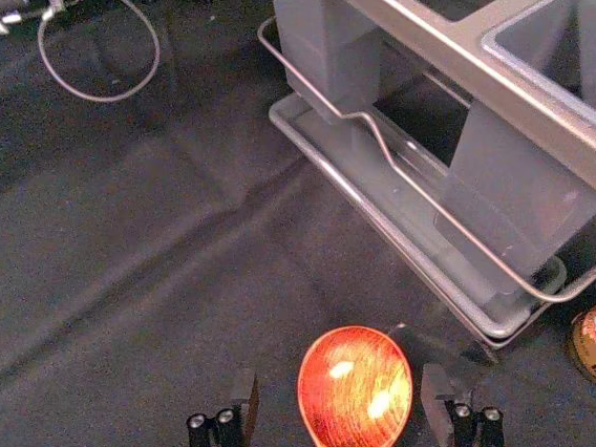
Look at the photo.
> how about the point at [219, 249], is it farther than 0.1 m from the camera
Yes.
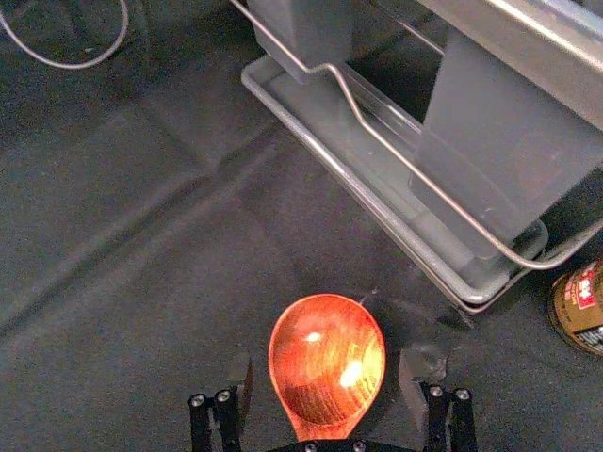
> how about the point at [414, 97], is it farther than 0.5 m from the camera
No.
